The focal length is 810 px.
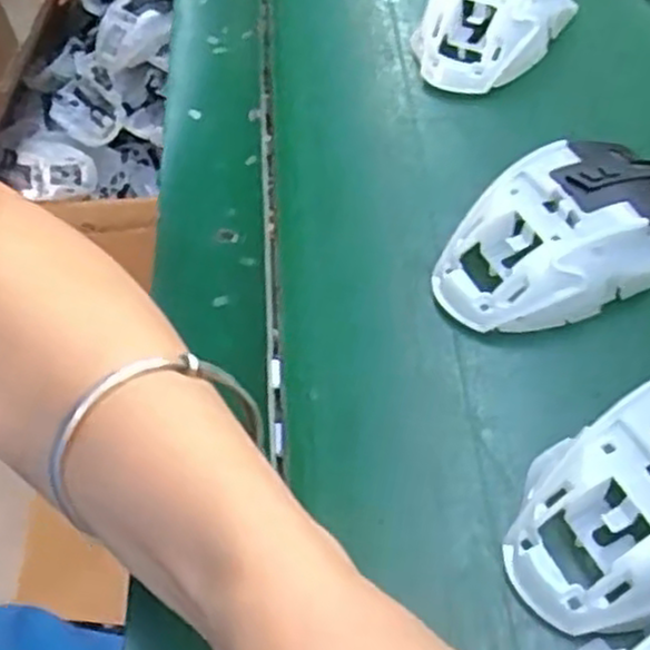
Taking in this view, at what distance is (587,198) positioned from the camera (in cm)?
31.0

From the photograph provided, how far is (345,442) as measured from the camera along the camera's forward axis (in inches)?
12.01

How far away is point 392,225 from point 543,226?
7.7 cm

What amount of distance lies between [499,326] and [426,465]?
63 millimetres

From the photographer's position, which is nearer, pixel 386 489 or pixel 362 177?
pixel 386 489

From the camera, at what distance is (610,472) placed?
25.1 cm

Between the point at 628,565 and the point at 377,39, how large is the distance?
31.7 cm

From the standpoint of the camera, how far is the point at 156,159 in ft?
3.165

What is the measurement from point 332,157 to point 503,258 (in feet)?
0.399

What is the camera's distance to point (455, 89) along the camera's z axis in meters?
0.406

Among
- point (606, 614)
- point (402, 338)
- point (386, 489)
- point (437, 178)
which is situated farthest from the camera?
point (437, 178)

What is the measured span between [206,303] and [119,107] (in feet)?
2.077

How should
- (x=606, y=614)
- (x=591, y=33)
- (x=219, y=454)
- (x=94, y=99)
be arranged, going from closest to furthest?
(x=219, y=454), (x=606, y=614), (x=591, y=33), (x=94, y=99)

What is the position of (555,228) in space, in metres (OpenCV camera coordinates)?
(0.090, -0.037, 0.309)

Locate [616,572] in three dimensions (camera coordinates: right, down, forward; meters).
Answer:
(0.088, 0.075, 0.241)

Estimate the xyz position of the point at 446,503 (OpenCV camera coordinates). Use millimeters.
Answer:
(43, 63, 285)

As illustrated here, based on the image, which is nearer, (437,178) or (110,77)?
(437,178)

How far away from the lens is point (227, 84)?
437mm

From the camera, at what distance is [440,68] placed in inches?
16.08

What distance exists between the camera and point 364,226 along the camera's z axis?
36.9 cm

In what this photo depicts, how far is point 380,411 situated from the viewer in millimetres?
309

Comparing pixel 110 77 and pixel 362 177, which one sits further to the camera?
pixel 110 77
